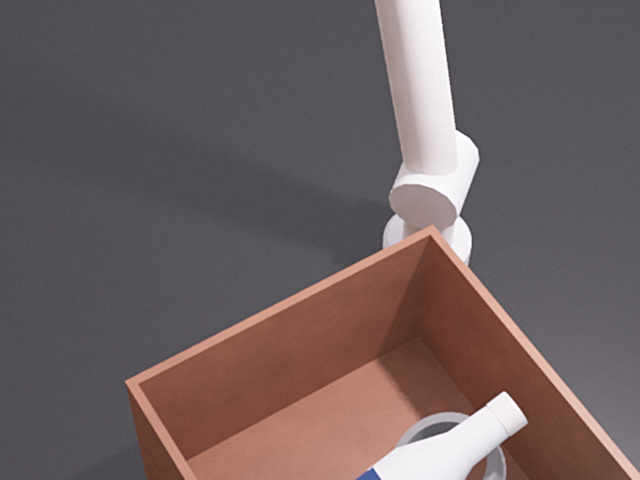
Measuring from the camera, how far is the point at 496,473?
42.44 inches

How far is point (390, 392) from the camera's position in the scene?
50.53 inches

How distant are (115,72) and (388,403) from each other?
0.51m

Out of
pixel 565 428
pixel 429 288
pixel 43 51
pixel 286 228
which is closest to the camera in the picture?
pixel 565 428

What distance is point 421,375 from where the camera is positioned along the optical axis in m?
1.29

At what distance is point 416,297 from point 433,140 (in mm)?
152

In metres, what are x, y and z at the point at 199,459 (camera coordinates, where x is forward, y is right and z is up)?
(1.242, -0.110, -0.200)

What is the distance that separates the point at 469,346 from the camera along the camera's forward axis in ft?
4.00

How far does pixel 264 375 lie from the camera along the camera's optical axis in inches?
47.42

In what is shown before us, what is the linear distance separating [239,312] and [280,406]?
0.390 ft

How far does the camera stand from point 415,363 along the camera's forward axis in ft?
4.27

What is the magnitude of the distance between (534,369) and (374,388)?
212 mm

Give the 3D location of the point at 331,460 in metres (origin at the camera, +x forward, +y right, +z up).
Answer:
(1.242, 0.010, -0.201)

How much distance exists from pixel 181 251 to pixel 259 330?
0.26m

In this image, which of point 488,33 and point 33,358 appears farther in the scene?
point 488,33

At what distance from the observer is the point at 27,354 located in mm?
1310

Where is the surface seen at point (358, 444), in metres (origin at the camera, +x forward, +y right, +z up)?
(1.251, 0.035, -0.187)

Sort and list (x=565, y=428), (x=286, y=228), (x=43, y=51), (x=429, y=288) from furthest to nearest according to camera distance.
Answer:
(x=43, y=51) > (x=286, y=228) > (x=429, y=288) > (x=565, y=428)

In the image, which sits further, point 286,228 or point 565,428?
point 286,228

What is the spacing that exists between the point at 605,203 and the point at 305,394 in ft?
1.27

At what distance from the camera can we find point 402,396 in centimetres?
128.1

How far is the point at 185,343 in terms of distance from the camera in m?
1.32
